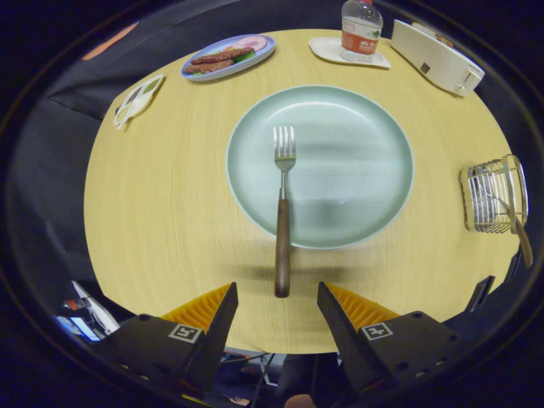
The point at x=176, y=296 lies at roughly 22.7 cm from the camera.
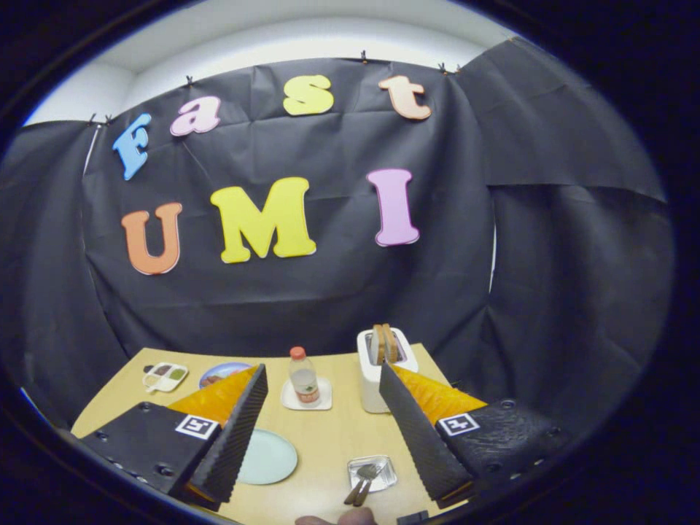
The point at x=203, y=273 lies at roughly 73.8 cm from the camera.
